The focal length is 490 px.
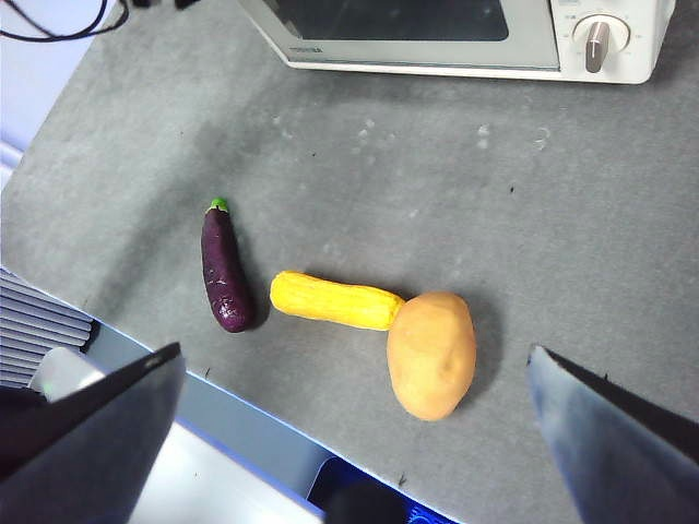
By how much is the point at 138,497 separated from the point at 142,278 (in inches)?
20.15

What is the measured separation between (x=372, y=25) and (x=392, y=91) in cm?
8.6

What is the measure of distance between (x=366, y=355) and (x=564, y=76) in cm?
28.2

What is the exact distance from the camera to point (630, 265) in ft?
1.178

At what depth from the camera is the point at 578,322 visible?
360mm

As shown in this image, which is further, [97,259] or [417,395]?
[97,259]

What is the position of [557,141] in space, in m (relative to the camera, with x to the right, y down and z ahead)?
(0.168, -0.101, 0.418)

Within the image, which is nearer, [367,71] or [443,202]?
[443,202]

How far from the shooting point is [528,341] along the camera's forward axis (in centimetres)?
37.1

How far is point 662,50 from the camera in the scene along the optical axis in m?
0.407

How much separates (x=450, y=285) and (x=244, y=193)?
0.883 ft

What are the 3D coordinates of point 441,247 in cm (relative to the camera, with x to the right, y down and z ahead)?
(7.3, -1.1, 42.8)

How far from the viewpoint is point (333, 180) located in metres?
0.507

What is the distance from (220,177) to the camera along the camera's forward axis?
583mm

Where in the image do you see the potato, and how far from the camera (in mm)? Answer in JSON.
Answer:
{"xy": [433, 356], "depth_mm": 333}

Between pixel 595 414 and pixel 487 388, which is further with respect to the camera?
pixel 487 388

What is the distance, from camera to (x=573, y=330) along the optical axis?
36.0 centimetres

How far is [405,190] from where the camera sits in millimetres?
465
